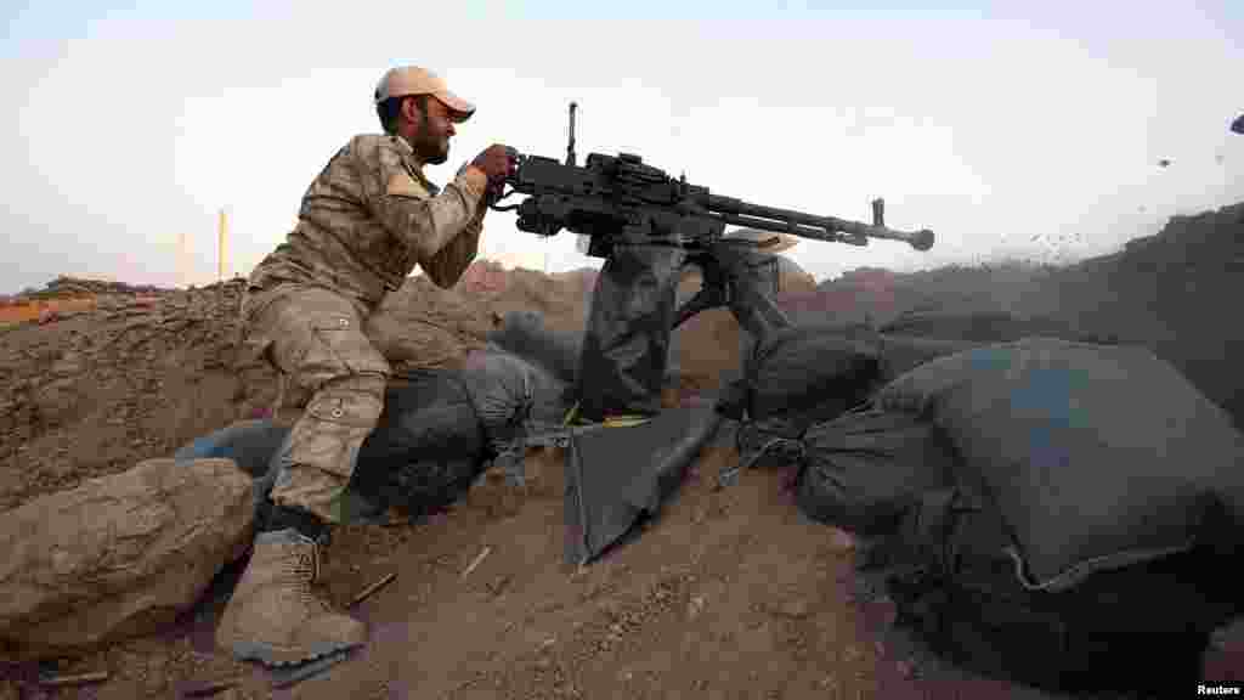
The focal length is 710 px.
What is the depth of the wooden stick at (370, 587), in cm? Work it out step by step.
Edges: (350, 603), (395, 573)
Actual size ≈ 17.9 cm
Size in pixels = √((395 − 350)² + (603 − 573)²) = 54 px
Distance from the camera = focal length × actual size ÷ size in pixels = 710 × 17.9 ÷ 54 = 235.4 cm
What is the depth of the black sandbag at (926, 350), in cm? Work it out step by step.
Edges: (880, 378), (981, 342)
Actual size ≈ 35.5 cm
Size in pixels = √((981 − 880)² + (378 − 342)²) = 107 px
Distance from the camera = focal length × actual size ÷ size in pixels = 710 × 35.5 ÷ 107 = 235.6 cm
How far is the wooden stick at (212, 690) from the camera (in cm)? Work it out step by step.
Edges: (184, 694), (234, 683)
Actual size ≈ 13.4 cm
Size in pixels = √((234 − 184)² + (694 − 683)²) = 51 px
Distance from the camera = focal length × actual size ÷ size in pixels = 710 × 13.4 ÷ 51 = 186.5 cm
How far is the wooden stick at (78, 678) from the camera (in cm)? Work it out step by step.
Edges: (39, 679), (107, 678)
Actual size ≈ 18.3 cm
Size in pixels = √((107 − 39)² + (679 − 678)²) = 68 px
Distance from the camera = focal length × actual size ÷ size in pixels = 710 × 18.3 ÷ 68 = 191.1 cm
